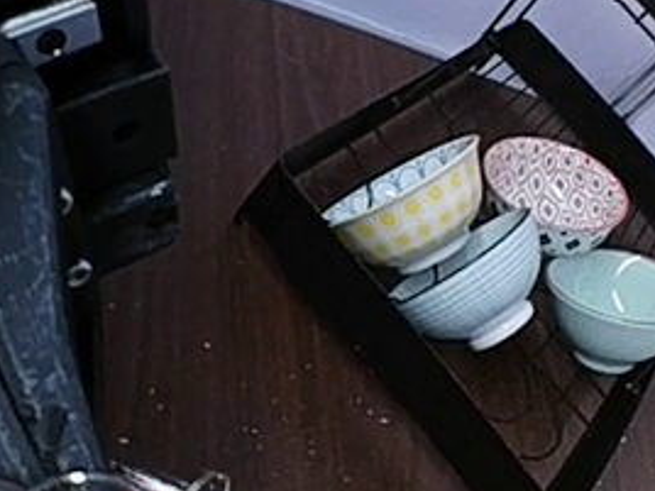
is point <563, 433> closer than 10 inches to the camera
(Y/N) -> N
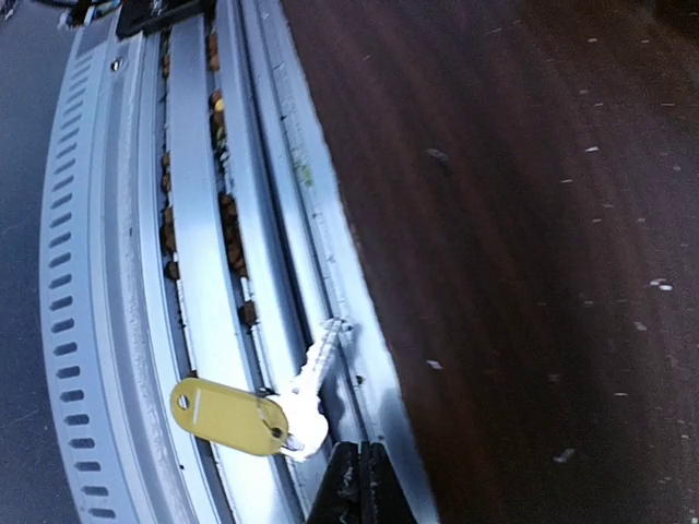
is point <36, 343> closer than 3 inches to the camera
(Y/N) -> N
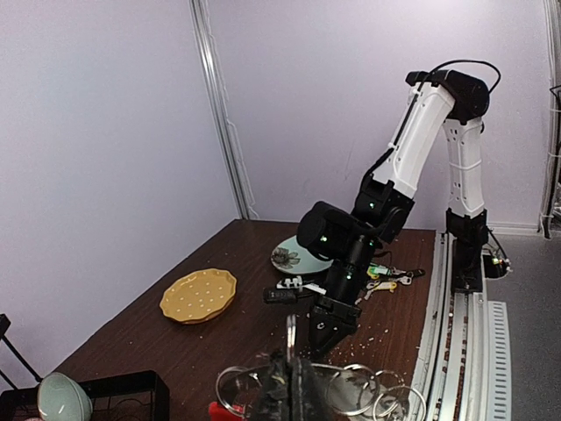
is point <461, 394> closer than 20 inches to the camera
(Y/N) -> Y
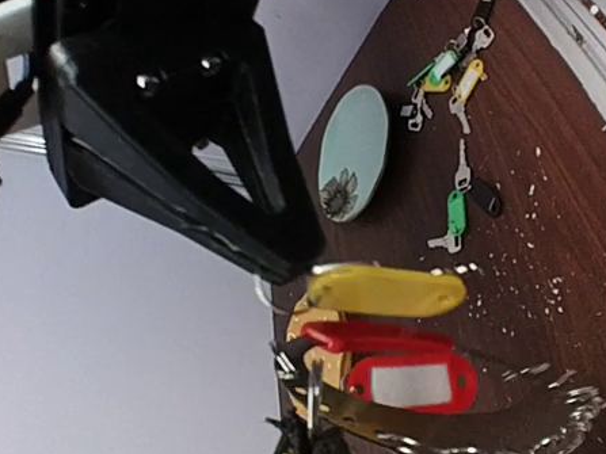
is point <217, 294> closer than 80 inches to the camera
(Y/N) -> Y
